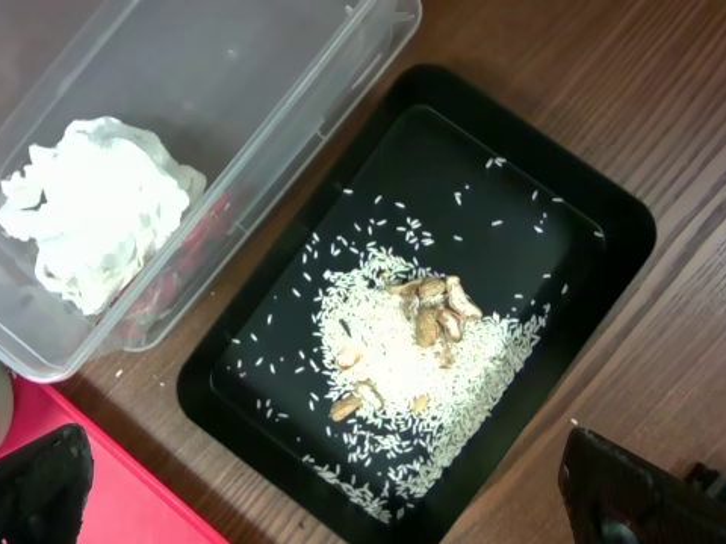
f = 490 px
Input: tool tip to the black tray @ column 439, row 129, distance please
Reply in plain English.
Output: Straight-line range from the fingertips to the black tray @ column 439, row 129: 287 mm.
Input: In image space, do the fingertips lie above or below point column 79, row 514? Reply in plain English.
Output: In the image, the fingertips are above point column 79, row 514.
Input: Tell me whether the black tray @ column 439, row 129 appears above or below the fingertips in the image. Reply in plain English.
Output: The black tray @ column 439, row 129 appears above the fingertips in the image.
